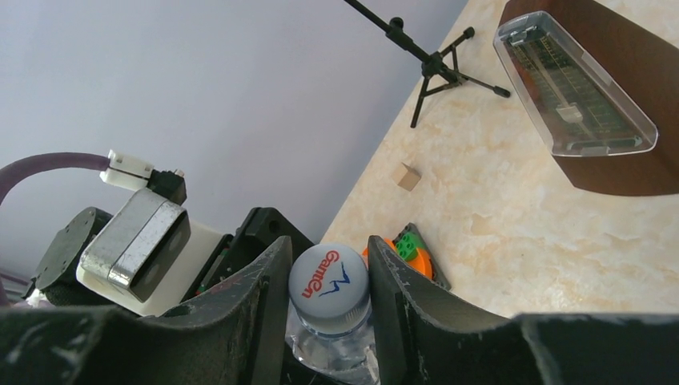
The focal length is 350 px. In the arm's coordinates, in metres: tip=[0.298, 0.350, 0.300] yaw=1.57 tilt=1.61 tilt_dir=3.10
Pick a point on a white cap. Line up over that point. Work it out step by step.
White cap: pixel (328, 288)
Going straight down, the gripper lands at: (612, 369)
Offset right in the image ≈ 0.009 m (measured parallel to the ground, though from here the point appears left of the landing spot)
Offset up in the image ≈ -0.028 m (measured parallel to the ground, though from here the point appears above the landing spot)
Image right, in the arm's axes = (cos(yaw), sin(yaw)) = (cos(1.57), sin(1.57)) = (0.001, 1.000)
Image up, in the arm's axes = (-sin(yaw), cos(yaw)) = (-1.000, 0.001)
Move = offset right * image right + offset up * image up = 0.009 * (0.001, 1.000) + (-0.028) * (-1.000, 0.001) = (0.028, 0.009) m
Goal = tip + move = (0.298, 0.350) + (0.028, 0.009) = (0.326, 0.359) m
Distance to move = sqrt(0.028^2 + 0.009^2) = 0.029 m
Already lined up (within 0.02 m)? 0.029 >= 0.02, so no
